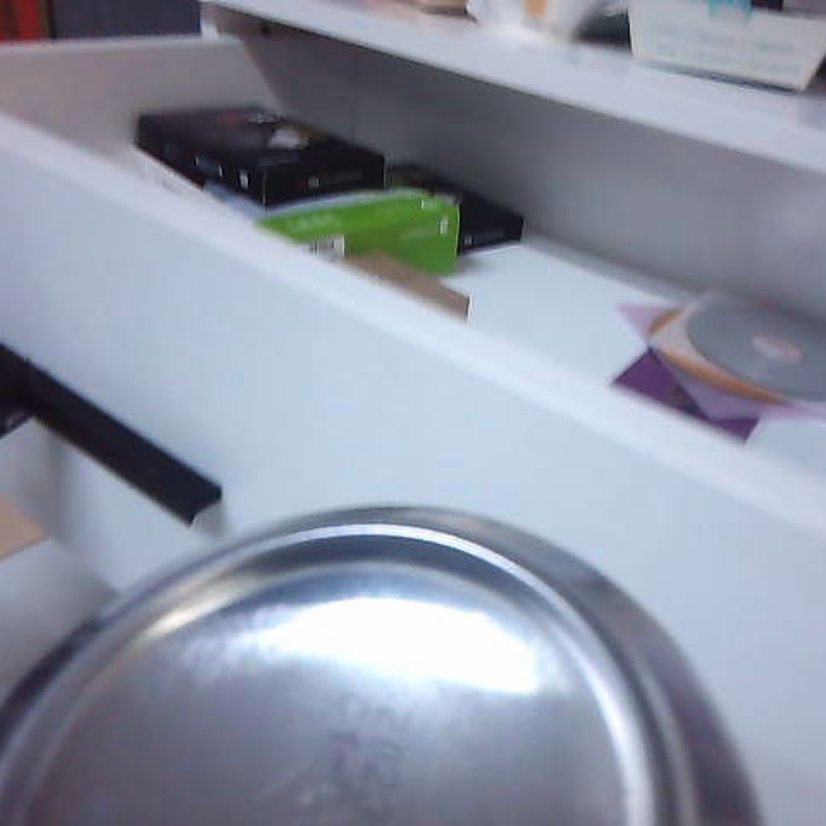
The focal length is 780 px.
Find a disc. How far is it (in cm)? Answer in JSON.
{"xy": [783, 353], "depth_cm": 48.6}
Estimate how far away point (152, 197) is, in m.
0.258
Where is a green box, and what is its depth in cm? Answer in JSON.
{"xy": [413, 224], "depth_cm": 50.9}
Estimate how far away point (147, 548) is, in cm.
31.9
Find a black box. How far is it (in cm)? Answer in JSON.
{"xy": [271, 159], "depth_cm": 48.1}
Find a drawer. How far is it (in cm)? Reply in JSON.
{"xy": [104, 276], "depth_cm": 26.8}
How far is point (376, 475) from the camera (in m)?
0.225
